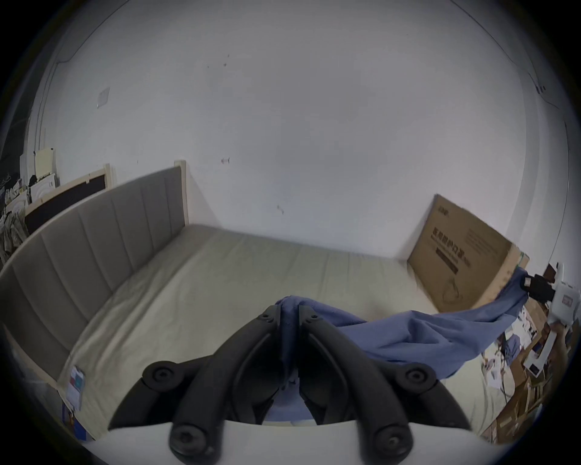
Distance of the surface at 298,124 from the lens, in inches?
about 28.4 inches
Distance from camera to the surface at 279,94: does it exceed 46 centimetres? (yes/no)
yes
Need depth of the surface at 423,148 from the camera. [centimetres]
about 69.3 centimetres
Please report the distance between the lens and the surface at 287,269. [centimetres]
about 76.5 centimetres
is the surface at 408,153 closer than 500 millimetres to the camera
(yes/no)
no
